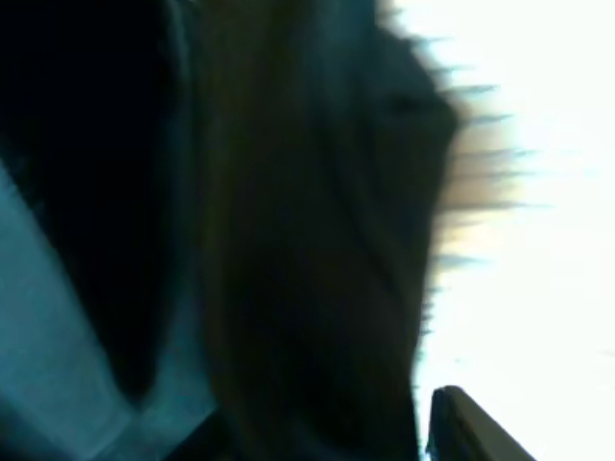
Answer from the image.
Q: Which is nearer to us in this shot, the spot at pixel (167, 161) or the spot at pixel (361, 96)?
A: spot at pixel (361, 96)
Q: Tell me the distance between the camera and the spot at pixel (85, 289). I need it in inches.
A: 6.7
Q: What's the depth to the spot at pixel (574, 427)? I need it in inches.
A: 5.5
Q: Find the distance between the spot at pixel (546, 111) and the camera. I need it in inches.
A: 4.9
